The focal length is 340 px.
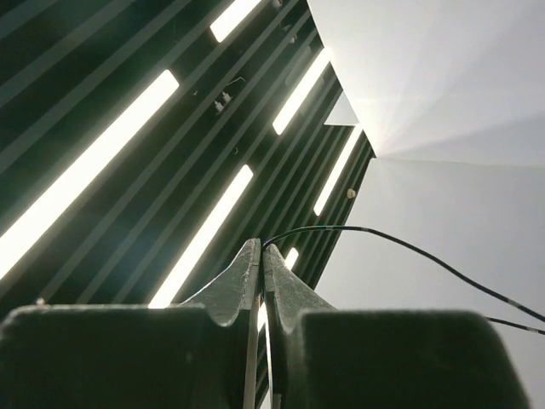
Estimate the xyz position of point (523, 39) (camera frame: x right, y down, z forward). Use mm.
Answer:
(404, -263, 518)

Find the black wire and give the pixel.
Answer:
(402, 243)

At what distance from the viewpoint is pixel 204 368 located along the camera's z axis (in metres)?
0.033

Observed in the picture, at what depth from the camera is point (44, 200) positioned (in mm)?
1353

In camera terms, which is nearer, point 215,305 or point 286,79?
point 215,305

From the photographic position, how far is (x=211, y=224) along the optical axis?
208.7 cm

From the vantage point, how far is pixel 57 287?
1.400 m

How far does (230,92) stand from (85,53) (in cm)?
89.0

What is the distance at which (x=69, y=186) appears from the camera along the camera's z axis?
4.653 feet

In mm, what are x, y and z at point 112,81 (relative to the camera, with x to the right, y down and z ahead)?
(-709, -585, 1534)

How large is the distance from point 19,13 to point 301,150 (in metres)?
1.986

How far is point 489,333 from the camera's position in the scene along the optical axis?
32 millimetres

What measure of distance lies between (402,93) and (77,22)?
1403mm

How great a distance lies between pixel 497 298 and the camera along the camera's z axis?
0.628 metres

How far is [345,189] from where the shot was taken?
135.73 inches

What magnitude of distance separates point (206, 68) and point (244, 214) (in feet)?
3.195

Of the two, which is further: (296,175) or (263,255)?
(296,175)

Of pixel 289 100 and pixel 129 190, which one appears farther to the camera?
pixel 289 100
